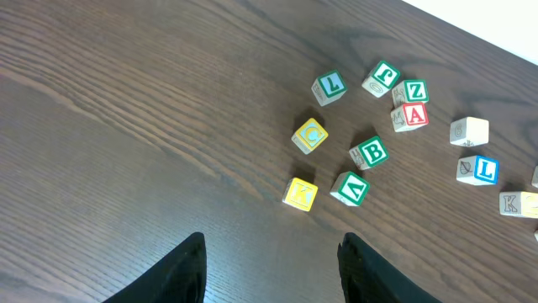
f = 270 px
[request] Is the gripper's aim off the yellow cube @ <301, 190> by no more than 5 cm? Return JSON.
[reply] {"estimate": false}
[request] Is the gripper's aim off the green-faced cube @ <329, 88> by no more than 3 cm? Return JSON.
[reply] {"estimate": false}
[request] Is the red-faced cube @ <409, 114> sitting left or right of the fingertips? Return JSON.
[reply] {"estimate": "right"}
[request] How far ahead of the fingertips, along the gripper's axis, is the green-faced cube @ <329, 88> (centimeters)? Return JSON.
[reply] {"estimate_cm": 26.3}
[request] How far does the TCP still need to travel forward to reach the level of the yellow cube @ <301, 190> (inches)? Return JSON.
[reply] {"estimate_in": 7.4}
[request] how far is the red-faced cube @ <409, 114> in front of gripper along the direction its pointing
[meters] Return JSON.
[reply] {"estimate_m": 0.254}
